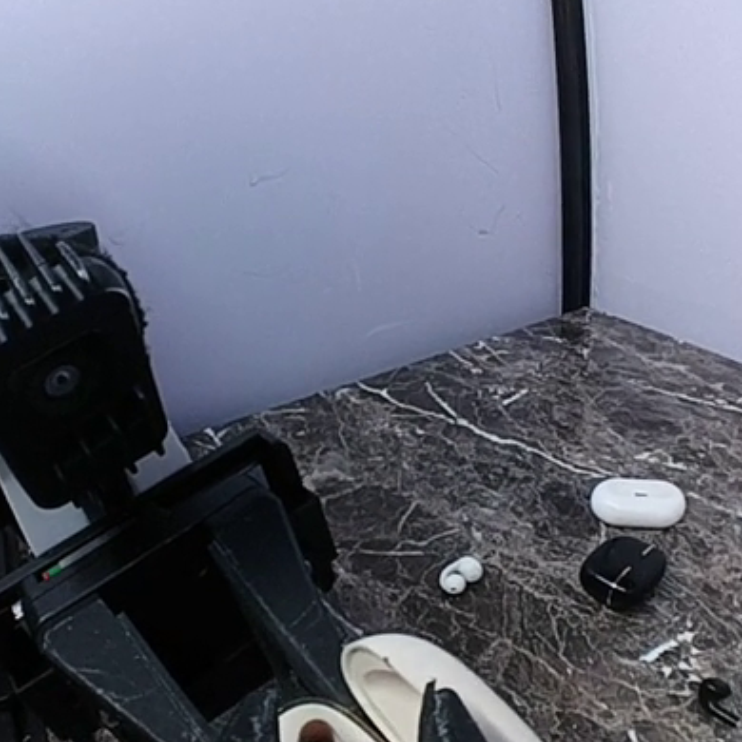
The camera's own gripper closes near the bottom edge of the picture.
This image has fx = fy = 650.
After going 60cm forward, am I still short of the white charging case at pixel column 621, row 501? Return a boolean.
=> false
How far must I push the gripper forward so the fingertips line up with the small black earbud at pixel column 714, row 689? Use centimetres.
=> For the fingertips to be even with the small black earbud at pixel column 714, row 689, the arm must advance 11.6cm.
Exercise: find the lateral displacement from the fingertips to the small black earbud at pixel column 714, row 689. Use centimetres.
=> To line the gripper up with the small black earbud at pixel column 714, row 689, it needs to move 18.4cm to the right.
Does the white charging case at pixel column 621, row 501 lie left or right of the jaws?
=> The side of the gripper that the white charging case at pixel column 621, row 501 is on is the right.
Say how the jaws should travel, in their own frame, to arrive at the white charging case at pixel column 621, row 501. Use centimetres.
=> Using the gripper's own axes, the move from the fingertips to the white charging case at pixel column 621, row 501 is 18.3cm to the right, 15.7cm down and 27.5cm forward.
